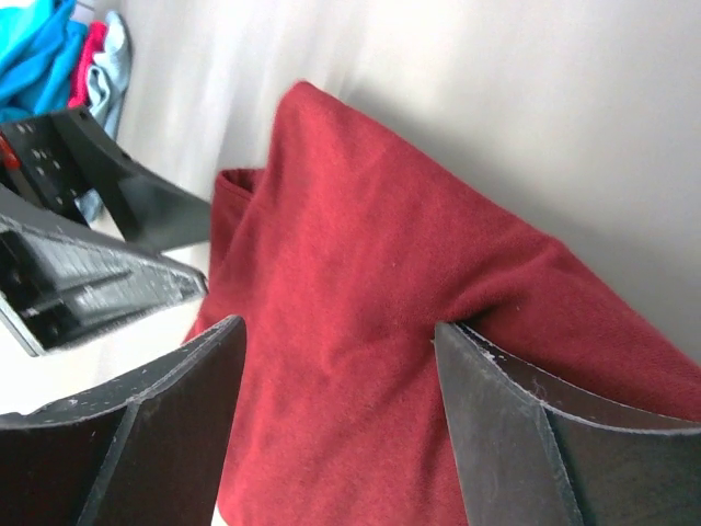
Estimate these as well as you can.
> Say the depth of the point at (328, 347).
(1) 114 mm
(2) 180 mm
(2)
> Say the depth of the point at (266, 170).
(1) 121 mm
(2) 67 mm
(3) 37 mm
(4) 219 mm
(4)
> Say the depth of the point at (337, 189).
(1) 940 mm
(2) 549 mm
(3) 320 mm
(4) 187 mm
(4)
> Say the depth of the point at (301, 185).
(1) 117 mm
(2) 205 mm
(2)
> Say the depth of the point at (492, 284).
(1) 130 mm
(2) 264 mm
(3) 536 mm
(1)
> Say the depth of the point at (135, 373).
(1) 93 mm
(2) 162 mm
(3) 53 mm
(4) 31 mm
(1)
